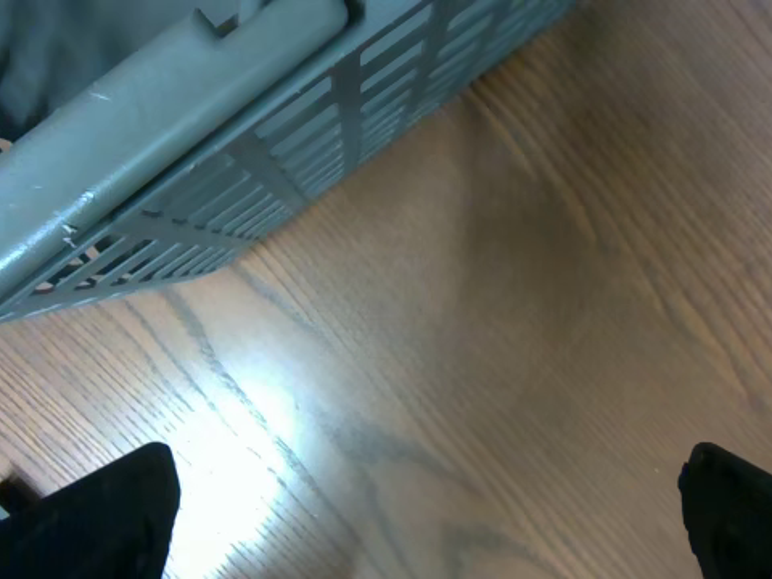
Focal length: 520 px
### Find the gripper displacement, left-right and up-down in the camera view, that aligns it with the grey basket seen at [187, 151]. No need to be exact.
Left 4 cm, up 5 cm

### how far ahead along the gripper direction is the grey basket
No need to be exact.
2 cm

